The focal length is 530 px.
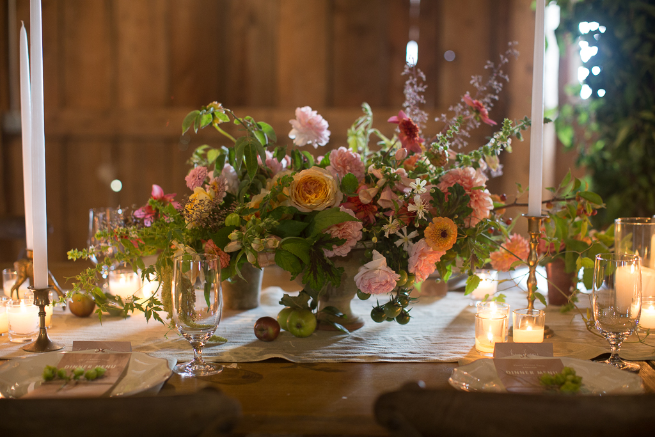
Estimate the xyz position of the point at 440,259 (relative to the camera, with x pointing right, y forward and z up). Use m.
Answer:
(0.22, 1.02, -0.08)

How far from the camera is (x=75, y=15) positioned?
9.70 feet

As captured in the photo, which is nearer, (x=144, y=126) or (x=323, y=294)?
(x=323, y=294)

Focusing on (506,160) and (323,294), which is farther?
(506,160)

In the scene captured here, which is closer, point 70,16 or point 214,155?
point 214,155

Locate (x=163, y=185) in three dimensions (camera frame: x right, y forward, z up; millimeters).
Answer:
(-935, 2996, 190)

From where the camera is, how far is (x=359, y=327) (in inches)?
43.2

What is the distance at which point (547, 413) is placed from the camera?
51 cm

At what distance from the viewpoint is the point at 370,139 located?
9.38 ft

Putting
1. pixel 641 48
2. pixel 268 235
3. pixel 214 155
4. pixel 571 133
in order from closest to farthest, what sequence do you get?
1. pixel 268 235
2. pixel 214 155
3. pixel 641 48
4. pixel 571 133

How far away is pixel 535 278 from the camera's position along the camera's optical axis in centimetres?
102

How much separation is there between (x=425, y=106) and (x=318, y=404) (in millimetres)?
2443

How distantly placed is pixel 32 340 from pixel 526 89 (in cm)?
253

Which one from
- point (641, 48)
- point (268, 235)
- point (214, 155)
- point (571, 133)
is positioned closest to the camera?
point (268, 235)

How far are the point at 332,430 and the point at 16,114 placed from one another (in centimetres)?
303

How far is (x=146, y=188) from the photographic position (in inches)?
119

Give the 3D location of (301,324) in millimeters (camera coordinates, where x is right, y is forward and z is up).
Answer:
(-50, 1017, -204)

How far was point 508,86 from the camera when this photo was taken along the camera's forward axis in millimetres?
2760

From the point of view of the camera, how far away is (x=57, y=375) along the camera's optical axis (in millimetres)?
756

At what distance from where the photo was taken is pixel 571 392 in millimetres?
715

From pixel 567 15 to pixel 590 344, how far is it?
70.2 inches

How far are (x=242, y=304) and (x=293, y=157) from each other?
0.38m

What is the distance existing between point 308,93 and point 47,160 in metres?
1.55
